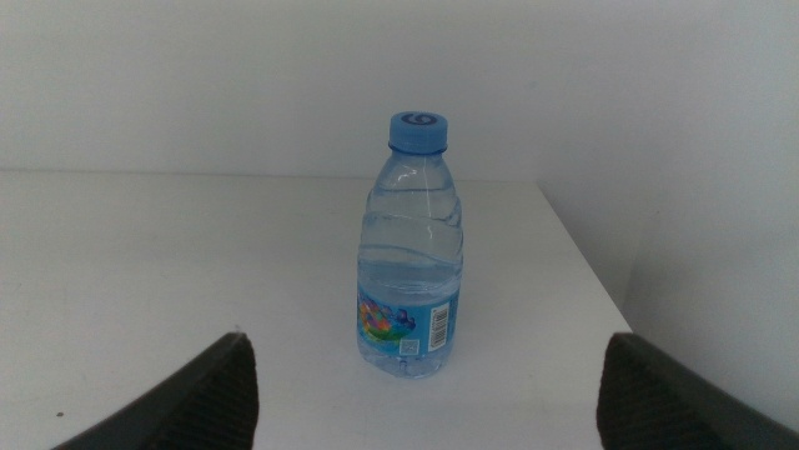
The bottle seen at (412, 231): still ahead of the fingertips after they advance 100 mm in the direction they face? Yes
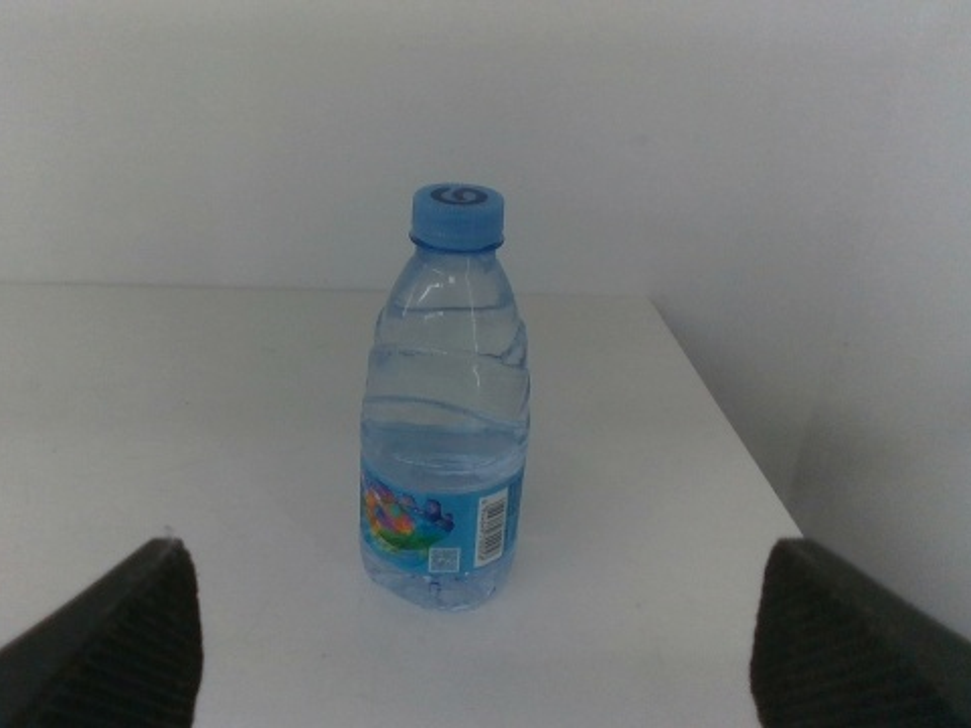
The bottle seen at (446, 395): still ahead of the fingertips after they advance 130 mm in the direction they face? Yes
